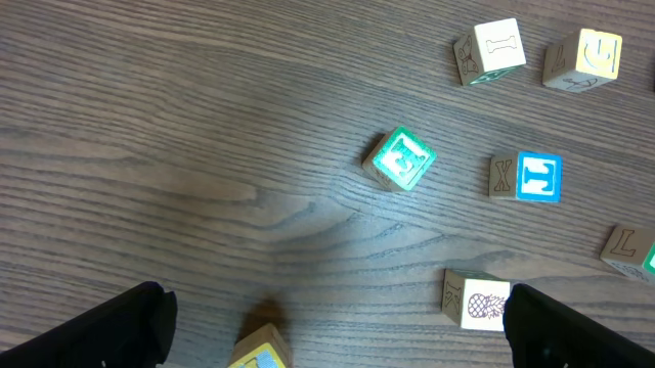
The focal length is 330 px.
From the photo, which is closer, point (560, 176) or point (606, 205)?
point (560, 176)

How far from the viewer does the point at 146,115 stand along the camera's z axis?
8.57 inches

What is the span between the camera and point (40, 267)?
0.207 m

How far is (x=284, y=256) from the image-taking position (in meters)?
0.223

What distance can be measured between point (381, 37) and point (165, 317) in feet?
0.718

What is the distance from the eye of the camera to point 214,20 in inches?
8.85

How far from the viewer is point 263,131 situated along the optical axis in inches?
8.85

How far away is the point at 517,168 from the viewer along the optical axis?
0.687ft

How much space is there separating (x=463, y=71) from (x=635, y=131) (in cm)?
14.7

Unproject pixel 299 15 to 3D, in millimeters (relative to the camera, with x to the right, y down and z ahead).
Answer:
(-21, -118, 231)

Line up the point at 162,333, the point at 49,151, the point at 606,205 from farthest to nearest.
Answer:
the point at 606,205, the point at 49,151, the point at 162,333

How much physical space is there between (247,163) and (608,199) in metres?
0.268

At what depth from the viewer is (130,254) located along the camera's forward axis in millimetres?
213

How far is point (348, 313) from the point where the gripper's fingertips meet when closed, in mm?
141

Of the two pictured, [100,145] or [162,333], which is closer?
[162,333]

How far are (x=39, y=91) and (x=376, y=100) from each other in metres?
0.221

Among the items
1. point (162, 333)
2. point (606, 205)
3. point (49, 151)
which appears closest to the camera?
point (162, 333)

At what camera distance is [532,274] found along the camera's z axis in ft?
0.786

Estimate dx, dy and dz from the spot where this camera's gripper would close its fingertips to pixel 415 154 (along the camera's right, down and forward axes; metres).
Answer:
(0.053, -0.052, 0.107)

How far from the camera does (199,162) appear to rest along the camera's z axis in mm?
220

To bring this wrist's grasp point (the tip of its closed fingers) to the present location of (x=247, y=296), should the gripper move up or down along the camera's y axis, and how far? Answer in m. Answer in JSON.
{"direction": "down", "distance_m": 0.040}

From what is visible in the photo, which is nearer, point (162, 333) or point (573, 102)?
point (162, 333)

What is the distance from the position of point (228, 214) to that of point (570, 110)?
0.857 ft

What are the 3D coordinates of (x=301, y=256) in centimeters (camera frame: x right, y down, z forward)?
(-1.8, 4.8, 22.4)

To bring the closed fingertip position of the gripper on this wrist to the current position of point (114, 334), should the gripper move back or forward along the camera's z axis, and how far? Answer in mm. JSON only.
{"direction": "back", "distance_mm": 24}

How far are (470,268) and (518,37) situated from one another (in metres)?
0.158

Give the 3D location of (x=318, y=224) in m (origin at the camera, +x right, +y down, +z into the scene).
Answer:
(-0.007, 0.027, 0.226)
